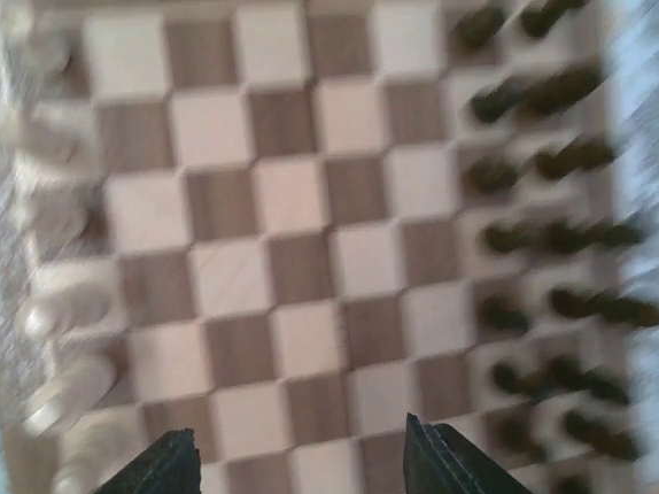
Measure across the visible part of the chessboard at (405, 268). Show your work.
Actual size ≈ 26.2 cm
Edge pixels: (31, 283), (614, 261)
Size in pixels = √((614 − 31)² + (283 − 261)²) = 583 px
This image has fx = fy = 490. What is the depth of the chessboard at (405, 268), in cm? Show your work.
Distance = focal length × actual size / size in pixels = 490 × 26.2 / 583 = 22.0 cm
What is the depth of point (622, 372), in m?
0.249
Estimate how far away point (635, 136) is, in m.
0.260
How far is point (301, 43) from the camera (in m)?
0.204
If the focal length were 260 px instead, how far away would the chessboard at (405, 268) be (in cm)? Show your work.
Distance = focal length × actual size / size in pixels = 260 × 26.2 / 583 = 11.7 cm
